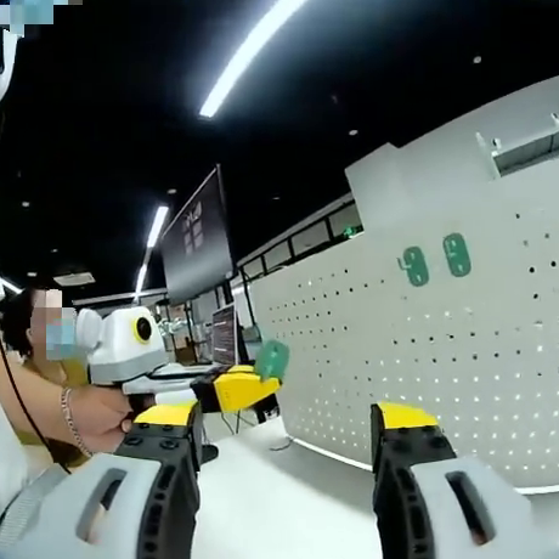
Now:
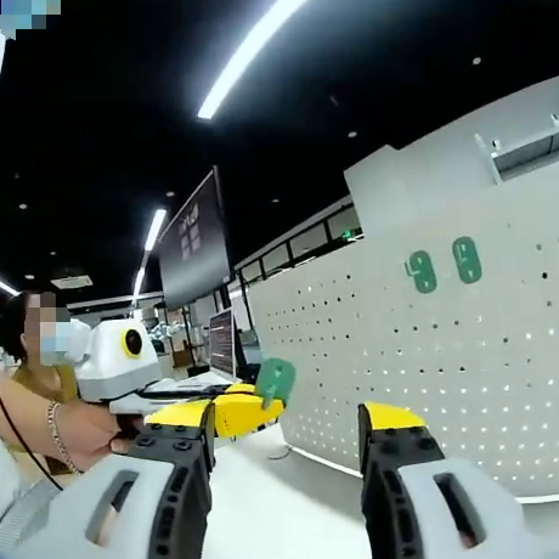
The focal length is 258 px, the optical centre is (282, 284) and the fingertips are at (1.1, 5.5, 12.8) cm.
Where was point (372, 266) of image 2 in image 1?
[368, 261]
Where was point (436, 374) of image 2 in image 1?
[430, 364]
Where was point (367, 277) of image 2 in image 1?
[364, 271]
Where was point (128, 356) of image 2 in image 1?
[138, 342]
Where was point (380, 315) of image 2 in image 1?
[376, 307]
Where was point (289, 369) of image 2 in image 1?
[283, 350]
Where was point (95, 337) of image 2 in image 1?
[108, 324]
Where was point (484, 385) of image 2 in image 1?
[475, 375]
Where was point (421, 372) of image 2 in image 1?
[415, 362]
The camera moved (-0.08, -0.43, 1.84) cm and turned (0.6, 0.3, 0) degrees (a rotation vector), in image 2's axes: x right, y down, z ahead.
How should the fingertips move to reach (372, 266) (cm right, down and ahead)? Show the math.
In image 1: (368, 261)
Lens distortion: small
With the camera's turn undone = (368, 261) rotated by (-0.6, -0.3, 0) degrees = (366, 264)
Shift in x = 366 - 372 = -6 px, too small to triangulate
Depth ~ 29.4 cm
Right of the camera ~ 10.8 cm
Down from the camera ~ -2.1 cm
Offset = (right, down, depth) - fingertips = (10.8, -2.1, 29.4) - (1.1, 5.5, 12.8) = (9.7, -7.6, 16.6) cm
Is that point where the fingertips would close? no
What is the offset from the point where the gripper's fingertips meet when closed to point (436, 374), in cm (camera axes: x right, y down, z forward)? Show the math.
In image 1: (430, 364)
Lens distortion: too large to triangulate
Depth ~ 23.6 cm
Right of the camera ~ 17.2 cm
Down from the camera ~ 10.0 cm
Offset = (right, down, depth) - fingertips = (17.2, 10.0, 23.6) - (1.1, 5.5, 12.8) = (16.1, 4.5, 10.8) cm
Is that point where the fingertips would close? no
